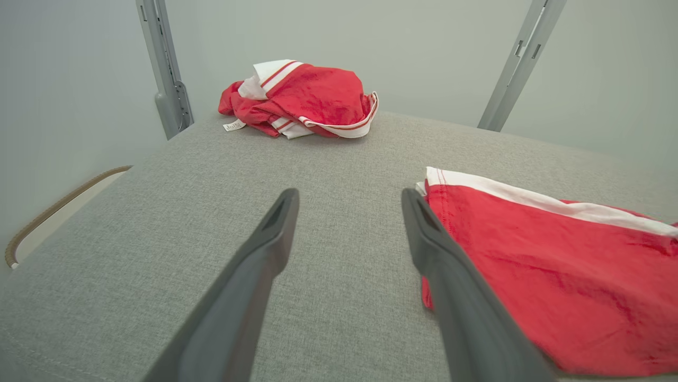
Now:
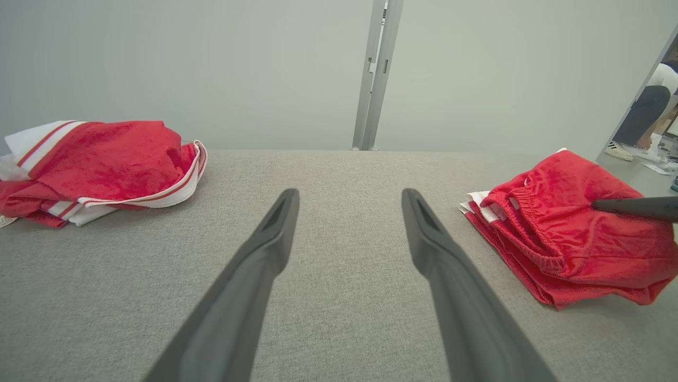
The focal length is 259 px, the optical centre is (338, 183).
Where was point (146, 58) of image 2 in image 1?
[313, 23]
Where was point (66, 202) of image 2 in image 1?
[285, 119]
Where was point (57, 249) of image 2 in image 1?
[277, 150]
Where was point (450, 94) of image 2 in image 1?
[605, 91]
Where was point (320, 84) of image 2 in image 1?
[460, 62]
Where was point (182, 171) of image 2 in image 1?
[364, 113]
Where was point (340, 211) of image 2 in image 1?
[488, 173]
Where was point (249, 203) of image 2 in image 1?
[407, 150]
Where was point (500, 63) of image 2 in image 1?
[677, 66]
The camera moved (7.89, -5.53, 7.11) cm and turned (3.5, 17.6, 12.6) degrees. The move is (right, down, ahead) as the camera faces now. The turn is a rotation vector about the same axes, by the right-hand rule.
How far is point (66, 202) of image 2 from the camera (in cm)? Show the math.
Same point in image 1: (285, 119)
Lens distortion: too large to triangulate
Depth by eye: about 24.3 cm
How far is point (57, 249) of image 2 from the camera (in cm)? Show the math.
Same point in image 1: (277, 150)
Lens distortion: too large to triangulate
Depth by eye: about 22.7 cm
